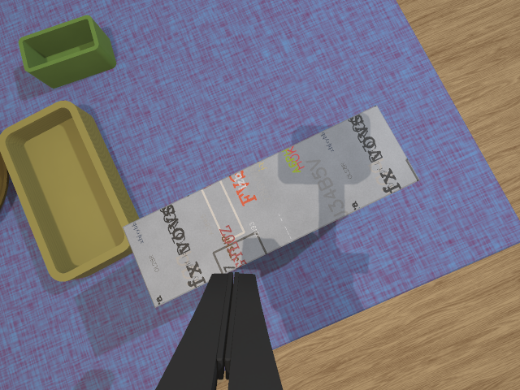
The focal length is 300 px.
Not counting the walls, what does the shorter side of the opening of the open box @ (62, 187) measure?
Approximately 7.1 centimeters.
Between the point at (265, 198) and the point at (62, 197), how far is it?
Approximately 24.0 centimeters.
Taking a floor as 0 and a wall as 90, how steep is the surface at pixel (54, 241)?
Approximately 90 deg.
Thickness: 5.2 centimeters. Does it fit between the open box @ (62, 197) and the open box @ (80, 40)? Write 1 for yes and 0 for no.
0
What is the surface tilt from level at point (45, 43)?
Approximately 90 deg.
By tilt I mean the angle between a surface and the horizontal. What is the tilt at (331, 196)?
Approximately 0 deg.
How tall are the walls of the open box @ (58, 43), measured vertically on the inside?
Approximately 3.0 centimeters.
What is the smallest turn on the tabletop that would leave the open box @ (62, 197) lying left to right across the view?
Approximately 62 deg.
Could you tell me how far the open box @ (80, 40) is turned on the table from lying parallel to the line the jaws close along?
Approximately 19 deg.
